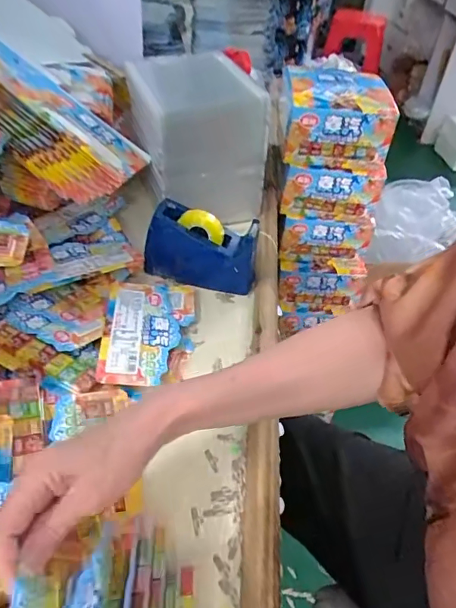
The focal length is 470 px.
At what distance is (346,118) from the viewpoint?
661 mm

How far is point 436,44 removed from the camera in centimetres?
230.5

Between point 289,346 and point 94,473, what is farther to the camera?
point 289,346

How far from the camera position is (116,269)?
56.6cm

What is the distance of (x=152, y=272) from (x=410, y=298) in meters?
0.344

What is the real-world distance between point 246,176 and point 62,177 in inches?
9.51

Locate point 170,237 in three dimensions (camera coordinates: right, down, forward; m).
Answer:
(-0.067, -0.078, 0.554)

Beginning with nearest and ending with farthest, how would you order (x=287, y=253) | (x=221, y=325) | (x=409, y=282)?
(x=409, y=282) → (x=221, y=325) → (x=287, y=253)

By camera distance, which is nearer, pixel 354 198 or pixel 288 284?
pixel 354 198

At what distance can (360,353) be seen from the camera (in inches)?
14.36

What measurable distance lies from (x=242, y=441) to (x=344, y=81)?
55.5 centimetres

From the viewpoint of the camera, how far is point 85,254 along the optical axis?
0.580 meters

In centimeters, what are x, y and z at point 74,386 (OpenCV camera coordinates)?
(-14.6, 7.9, 44.8)

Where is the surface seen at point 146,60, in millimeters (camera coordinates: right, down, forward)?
(-114, -340, 660)

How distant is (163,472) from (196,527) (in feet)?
0.178

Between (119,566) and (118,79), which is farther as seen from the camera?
(118,79)

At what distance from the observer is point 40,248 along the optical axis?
0.554 m

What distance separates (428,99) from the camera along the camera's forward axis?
249.2cm

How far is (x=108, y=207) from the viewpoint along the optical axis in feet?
2.190

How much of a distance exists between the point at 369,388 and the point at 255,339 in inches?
6.76

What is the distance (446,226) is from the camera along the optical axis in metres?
1.261

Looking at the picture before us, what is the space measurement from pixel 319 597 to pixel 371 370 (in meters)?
0.277

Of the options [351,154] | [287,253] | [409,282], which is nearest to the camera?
[409,282]
